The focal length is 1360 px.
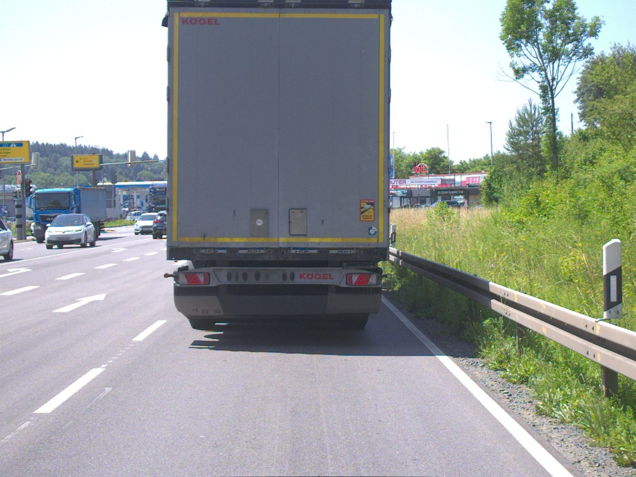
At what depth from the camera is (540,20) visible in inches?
1895

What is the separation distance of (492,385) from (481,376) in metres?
0.70

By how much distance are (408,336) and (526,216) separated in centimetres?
2310

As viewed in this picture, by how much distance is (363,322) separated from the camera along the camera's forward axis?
17.8m

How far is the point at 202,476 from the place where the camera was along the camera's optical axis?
26.1ft

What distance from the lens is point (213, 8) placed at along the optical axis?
15105mm

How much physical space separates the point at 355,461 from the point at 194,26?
25.3ft

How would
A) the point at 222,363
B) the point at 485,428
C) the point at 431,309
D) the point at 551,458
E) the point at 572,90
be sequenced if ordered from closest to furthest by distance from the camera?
the point at 551,458, the point at 485,428, the point at 222,363, the point at 431,309, the point at 572,90

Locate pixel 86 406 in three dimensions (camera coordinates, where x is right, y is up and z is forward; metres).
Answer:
(-1.83, -1.32, 10.77)

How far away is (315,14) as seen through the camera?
15180 millimetres

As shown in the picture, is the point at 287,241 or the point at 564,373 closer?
the point at 564,373

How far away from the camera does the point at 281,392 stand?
11.9m

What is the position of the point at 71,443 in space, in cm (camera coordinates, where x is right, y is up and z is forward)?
(-165, -136, 912)

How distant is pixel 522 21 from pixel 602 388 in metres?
37.7

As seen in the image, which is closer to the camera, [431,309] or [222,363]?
[222,363]

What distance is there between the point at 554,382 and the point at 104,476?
4.70 meters

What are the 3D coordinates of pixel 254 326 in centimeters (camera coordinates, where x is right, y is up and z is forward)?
(-86, -120, 1851)

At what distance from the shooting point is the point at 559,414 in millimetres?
10381

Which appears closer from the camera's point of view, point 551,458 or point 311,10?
point 551,458

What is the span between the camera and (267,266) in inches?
736

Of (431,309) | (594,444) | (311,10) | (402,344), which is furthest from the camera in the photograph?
(431,309)

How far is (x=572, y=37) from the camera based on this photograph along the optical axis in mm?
48322

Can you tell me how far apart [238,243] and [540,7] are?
34.7 meters
